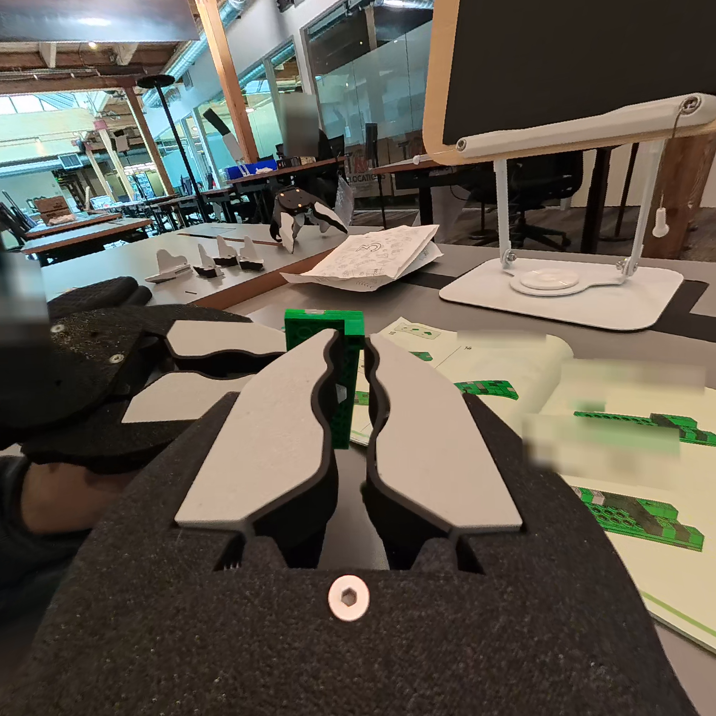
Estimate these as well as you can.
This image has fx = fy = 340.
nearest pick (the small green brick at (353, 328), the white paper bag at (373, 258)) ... the small green brick
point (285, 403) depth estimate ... 9.0cm
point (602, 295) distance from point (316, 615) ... 43.6cm
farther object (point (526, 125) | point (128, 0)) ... point (128, 0)
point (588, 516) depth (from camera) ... 6.5cm
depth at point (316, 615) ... 4.7cm
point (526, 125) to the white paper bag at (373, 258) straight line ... 22.8cm
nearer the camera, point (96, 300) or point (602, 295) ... point (602, 295)
